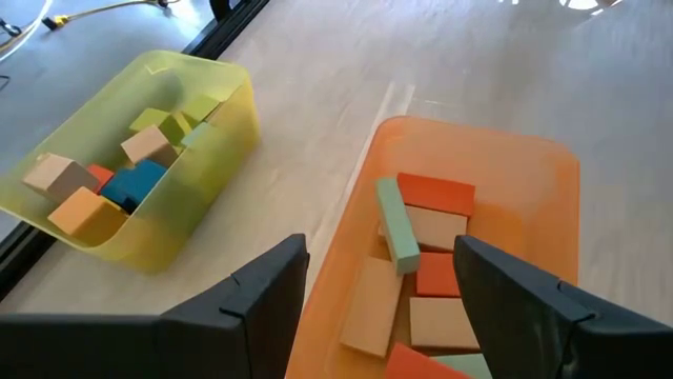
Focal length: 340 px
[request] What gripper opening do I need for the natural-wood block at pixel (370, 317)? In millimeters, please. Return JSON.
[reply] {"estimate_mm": 29}
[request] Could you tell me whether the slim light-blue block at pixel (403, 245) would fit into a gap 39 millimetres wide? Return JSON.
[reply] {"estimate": true}
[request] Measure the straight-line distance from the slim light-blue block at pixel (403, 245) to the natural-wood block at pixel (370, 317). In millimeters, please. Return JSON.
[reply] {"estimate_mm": 50}
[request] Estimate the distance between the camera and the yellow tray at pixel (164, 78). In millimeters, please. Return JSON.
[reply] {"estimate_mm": 338}
